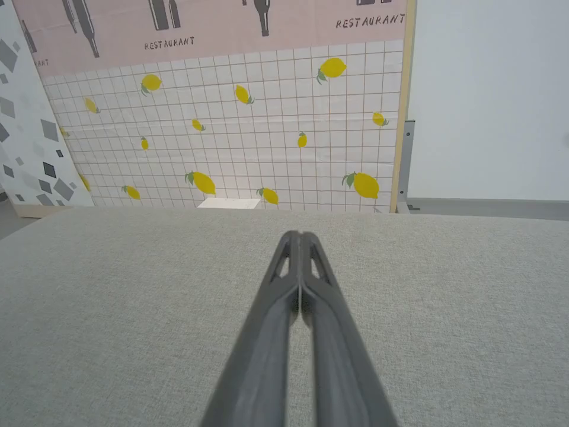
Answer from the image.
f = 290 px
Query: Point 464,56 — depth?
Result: ~85.0cm
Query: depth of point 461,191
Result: ~104.5cm
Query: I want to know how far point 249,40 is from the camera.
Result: ~84.0cm
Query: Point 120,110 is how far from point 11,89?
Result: ~50.1cm
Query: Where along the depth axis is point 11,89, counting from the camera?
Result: ~111.5cm
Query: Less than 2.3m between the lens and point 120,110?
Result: yep
